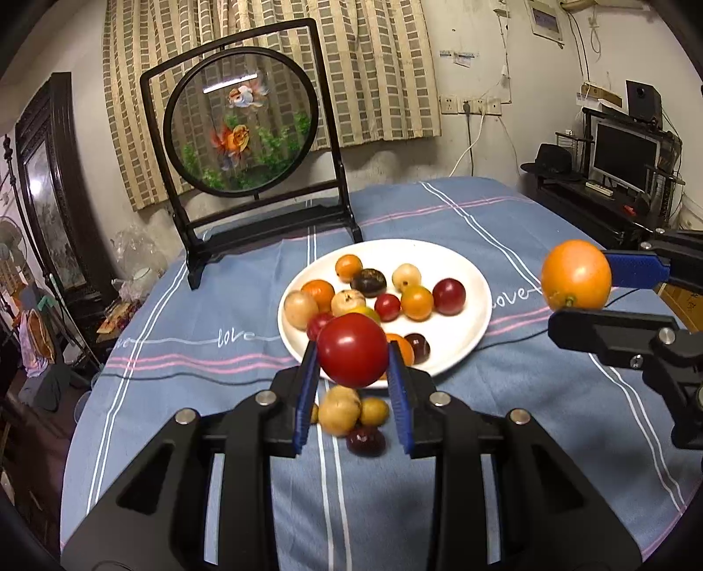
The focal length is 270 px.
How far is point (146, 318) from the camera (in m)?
0.38
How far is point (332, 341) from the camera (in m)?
0.11
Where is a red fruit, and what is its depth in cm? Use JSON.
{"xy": [353, 349], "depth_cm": 10.3}
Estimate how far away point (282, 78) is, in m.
0.38
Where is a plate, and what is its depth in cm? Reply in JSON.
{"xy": [477, 303], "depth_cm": 29.0}
